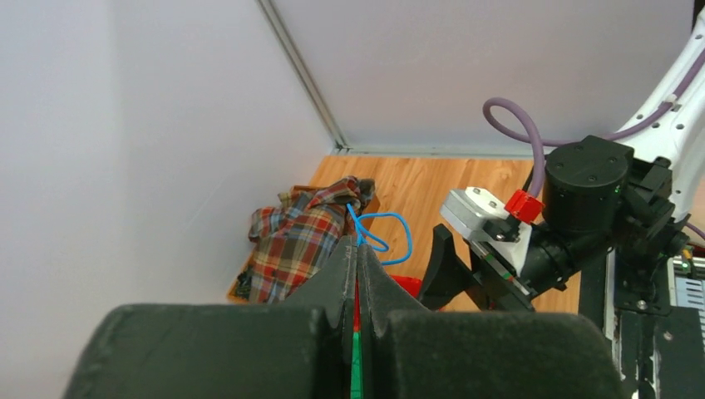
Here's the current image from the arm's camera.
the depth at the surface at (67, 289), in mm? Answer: 573 mm
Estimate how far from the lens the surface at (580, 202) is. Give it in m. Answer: 0.285 m
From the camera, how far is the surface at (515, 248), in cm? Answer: 28.3 cm
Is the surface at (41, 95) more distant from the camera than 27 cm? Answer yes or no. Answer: yes
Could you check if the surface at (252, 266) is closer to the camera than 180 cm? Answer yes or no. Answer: yes
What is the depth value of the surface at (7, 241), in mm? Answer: 508 mm
